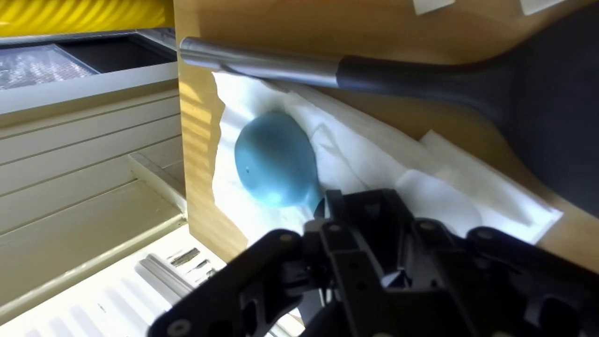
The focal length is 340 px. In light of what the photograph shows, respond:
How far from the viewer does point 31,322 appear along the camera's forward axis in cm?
38.4

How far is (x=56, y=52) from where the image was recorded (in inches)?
54.91

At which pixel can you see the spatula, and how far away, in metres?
(444, 84), 0.173 metres

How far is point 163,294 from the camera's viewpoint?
0.424 m

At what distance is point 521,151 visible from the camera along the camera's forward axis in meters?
0.163

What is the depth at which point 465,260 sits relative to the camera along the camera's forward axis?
99 millimetres

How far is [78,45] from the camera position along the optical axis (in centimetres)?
144.5

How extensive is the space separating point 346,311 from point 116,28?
65.0 cm

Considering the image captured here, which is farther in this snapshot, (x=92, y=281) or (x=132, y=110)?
(x=132, y=110)

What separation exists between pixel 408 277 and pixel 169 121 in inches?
28.68

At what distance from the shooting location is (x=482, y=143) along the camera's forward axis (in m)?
0.184

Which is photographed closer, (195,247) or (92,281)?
(92,281)

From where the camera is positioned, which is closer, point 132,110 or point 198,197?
point 198,197

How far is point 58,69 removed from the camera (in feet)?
4.138

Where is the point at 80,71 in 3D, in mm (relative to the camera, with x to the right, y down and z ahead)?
(-804, -363, 1251)

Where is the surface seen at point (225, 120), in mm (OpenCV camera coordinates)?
(-59, -39, 266)

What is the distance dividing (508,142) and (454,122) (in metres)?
0.030

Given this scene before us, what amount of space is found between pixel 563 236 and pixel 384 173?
95 millimetres
